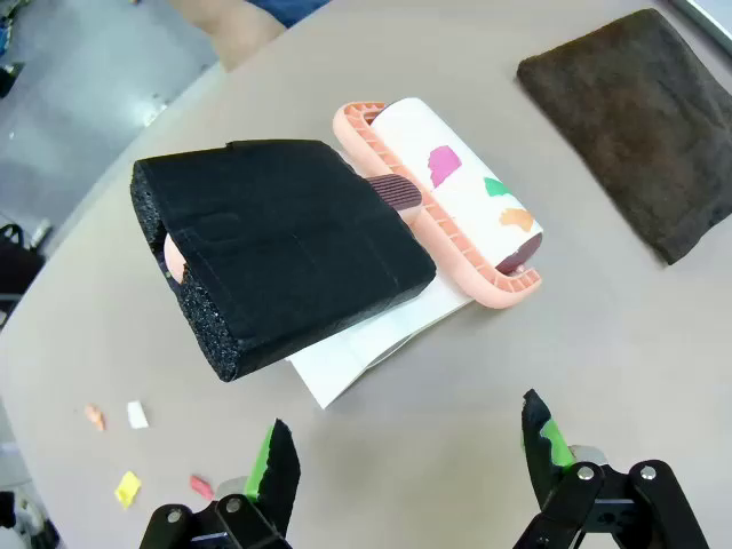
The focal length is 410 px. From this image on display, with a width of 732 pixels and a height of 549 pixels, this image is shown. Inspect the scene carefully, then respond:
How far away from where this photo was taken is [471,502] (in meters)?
0.215

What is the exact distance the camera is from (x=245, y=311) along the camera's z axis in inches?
4.02

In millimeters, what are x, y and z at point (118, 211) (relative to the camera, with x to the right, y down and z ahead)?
(-207, -58, 301)

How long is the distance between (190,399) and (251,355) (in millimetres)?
194

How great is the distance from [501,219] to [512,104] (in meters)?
0.120

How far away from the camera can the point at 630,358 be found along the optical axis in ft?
0.694

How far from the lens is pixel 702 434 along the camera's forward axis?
0.191 m

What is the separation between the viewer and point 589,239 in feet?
0.751

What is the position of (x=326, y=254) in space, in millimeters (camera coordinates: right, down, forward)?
(-12, -8, 127)

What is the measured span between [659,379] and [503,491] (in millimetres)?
118

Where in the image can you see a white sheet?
(378, 343)

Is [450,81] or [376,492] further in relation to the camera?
[450,81]

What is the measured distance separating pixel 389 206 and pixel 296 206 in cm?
4.1

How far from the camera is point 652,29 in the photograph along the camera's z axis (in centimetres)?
22.7

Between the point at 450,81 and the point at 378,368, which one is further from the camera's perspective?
the point at 450,81

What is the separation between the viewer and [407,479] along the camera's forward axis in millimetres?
225

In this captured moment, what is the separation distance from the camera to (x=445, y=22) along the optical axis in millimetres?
276

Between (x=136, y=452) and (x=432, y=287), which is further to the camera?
(x=136, y=452)

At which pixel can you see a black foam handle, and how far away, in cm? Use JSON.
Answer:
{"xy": [286, 252], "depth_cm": 12.0}
